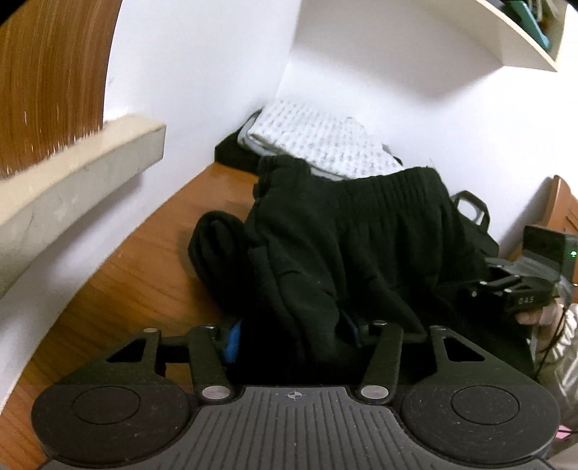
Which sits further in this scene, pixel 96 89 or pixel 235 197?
pixel 235 197

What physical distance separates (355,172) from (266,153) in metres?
0.138

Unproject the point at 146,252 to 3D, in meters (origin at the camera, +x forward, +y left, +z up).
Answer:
(0.210, 0.128, -0.004)

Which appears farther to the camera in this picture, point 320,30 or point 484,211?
point 484,211

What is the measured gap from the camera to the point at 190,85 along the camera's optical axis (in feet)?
0.679

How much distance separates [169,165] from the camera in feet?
0.781

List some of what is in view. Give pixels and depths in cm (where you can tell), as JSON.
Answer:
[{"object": "white shelf", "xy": [506, 40]}, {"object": "beige ledge", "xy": [72, 177], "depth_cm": 8.6}, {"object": "black bag handle", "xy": [471, 206], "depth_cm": 69.9}, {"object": "wooden table", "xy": [137, 275], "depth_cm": 18.9}]

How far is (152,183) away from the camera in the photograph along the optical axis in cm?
22.0

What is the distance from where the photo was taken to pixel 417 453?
37 millimetres

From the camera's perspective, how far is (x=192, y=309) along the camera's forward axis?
188 mm

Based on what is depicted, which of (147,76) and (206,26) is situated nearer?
(147,76)

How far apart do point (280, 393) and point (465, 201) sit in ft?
2.754

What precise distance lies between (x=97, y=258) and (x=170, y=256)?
6.5 centimetres

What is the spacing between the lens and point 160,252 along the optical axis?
216mm

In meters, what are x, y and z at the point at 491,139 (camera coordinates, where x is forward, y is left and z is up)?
(0.575, -0.555, 0.305)

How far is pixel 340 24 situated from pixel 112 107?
583 millimetres

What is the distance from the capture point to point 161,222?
242 millimetres

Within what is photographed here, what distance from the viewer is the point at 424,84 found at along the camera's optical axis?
0.531 meters
